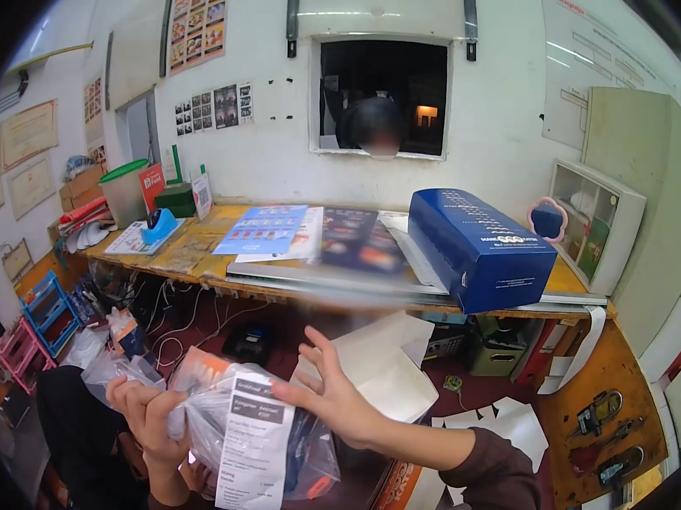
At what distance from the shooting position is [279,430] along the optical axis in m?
0.174

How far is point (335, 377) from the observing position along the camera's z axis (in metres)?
0.231

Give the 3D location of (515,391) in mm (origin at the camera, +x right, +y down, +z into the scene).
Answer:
(581, 455, 641)

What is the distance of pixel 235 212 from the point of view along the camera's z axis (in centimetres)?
83.6

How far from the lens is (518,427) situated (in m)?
0.520

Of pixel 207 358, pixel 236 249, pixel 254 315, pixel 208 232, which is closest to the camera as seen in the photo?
pixel 207 358

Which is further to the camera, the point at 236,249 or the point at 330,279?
the point at 236,249

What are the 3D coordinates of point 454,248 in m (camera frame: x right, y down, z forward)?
(0.183, -0.012, 0.395)

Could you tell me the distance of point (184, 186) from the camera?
2.883ft

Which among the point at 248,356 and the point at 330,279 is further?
the point at 248,356

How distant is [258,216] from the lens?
2.587 ft

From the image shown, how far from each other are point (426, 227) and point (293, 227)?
365 mm

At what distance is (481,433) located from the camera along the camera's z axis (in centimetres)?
23.4

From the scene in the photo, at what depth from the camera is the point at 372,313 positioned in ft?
1.549

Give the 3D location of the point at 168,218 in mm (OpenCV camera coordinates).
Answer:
(-572, -129, 729)

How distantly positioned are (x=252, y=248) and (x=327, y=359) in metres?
0.439

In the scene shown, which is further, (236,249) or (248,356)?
(248,356)

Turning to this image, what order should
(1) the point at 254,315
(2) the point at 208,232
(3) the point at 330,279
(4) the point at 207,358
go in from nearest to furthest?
(4) the point at 207,358
(3) the point at 330,279
(2) the point at 208,232
(1) the point at 254,315

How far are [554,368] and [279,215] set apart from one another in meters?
0.943

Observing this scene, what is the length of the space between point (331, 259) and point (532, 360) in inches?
28.18

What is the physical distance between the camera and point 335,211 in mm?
807

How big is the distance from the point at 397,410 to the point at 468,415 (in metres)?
0.396

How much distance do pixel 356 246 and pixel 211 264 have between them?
0.352m
